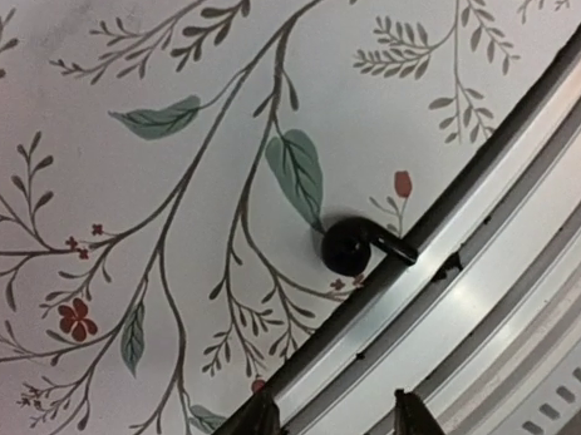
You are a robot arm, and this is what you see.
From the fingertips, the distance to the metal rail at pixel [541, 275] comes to 9.7 cm.
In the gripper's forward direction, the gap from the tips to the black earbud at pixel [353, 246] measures 4.7 cm.
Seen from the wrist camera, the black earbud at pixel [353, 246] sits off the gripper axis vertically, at 1.7 cm up.
